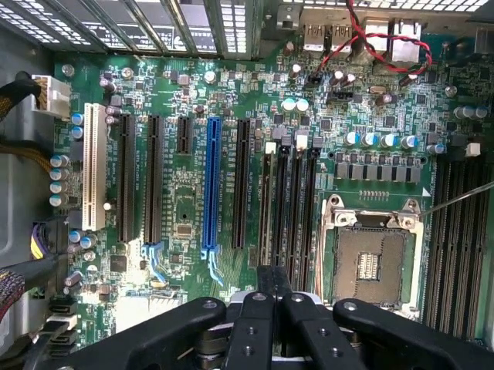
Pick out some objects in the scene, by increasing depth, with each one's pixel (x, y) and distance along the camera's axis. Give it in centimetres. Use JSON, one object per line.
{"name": "white PCI slot", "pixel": [94, 165], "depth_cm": 20.1}
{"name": "cylindrical capacitor", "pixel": [336, 76], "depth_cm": 20.2}
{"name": "cylindrical capacitor", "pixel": [108, 85], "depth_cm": 20.3}
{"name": "cylindrical capacitor", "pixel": [407, 79], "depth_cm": 20.3}
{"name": "black PCIe slot", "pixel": [126, 139], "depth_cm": 20.4}
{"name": "cylindrical capacitor", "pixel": [76, 132], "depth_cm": 20.5}
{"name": "cylindrical capacitor", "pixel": [381, 100], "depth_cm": 20.6}
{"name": "cylindrical capacitor", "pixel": [302, 105], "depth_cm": 20.6}
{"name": "cylindrical capacitor", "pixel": [56, 187], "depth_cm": 20.7}
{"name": "cylindrical capacitor", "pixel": [55, 174], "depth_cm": 20.7}
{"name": "cylindrical capacitor", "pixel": [408, 142], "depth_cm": 20.8}
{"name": "cylindrical capacitor", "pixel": [387, 140], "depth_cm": 20.8}
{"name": "cylindrical capacitor", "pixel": [62, 160], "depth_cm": 20.9}
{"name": "cylindrical capacitor", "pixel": [465, 112], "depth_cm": 20.9}
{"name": "cylindrical capacitor", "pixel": [350, 138], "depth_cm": 20.9}
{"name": "cylindrical capacitor", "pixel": [438, 149], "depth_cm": 20.9}
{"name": "black PCIe slot", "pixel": [153, 201], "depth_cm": 21.0}
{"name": "cylindrical capacitor", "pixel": [88, 241], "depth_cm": 21.1}
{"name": "cylindrical capacitor", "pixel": [74, 278], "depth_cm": 21.2}
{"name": "black PCIe slot", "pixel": [241, 174], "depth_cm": 21.3}

